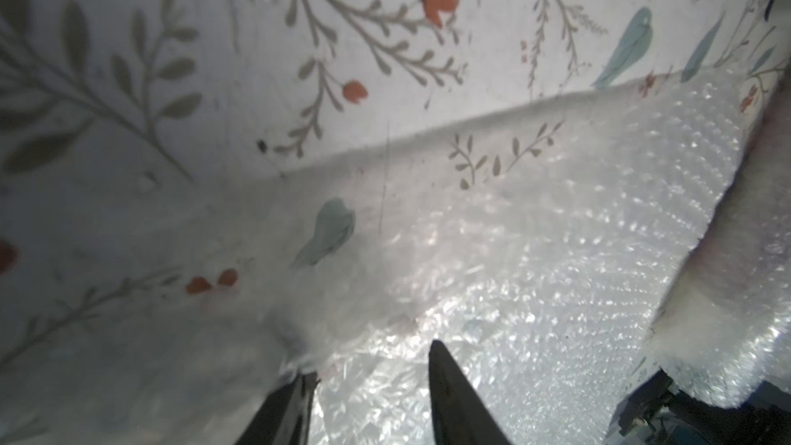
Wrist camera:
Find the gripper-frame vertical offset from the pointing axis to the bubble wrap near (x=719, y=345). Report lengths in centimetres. 12.3 centimetres down
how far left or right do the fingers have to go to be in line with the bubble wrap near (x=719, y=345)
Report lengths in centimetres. 27.9 centimetres to the right
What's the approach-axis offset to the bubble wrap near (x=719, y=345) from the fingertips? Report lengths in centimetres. around 9.5 centimetres
